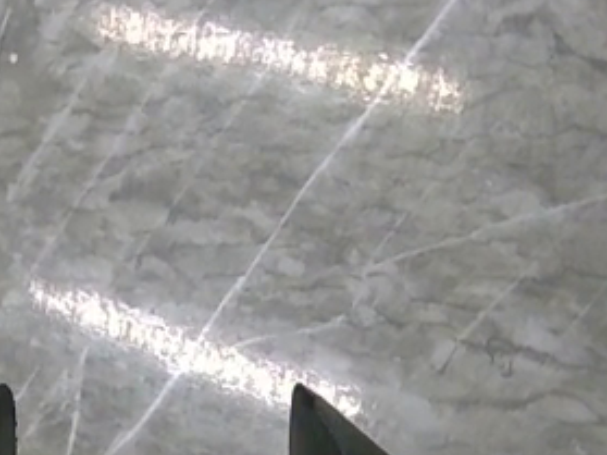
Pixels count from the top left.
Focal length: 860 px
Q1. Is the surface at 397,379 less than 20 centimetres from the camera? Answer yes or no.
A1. no

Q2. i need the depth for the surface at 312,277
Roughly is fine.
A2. I'd say 31 centimetres.

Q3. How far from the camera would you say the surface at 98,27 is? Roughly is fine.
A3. About 34 centimetres.

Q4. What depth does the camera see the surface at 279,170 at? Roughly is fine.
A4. The surface at 279,170 sits about 32 centimetres away.

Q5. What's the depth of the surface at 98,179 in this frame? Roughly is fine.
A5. The camera is 34 centimetres from the surface at 98,179.

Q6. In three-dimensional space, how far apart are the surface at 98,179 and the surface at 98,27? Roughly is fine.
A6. About 6 centimetres apart.

